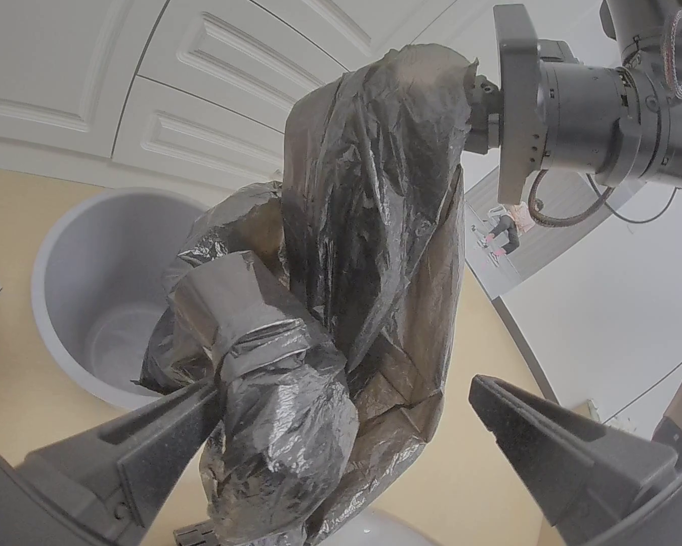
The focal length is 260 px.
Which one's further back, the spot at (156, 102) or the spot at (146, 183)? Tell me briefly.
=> That would be the spot at (146, 183).
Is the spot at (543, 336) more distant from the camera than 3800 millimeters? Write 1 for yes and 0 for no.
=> 0
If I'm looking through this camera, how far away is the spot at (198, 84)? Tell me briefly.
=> Roughly 346 millimeters from the viewpoint.
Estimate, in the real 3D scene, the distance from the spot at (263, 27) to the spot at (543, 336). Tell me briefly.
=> roughly 2521 millimeters
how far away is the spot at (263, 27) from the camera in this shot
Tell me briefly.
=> The camera is 303 millimeters from the spot at (263, 27).
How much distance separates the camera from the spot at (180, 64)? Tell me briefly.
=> The spot at (180, 64) sits about 303 millimeters away.
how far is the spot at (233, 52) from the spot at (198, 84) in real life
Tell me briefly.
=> It's about 81 millimeters.
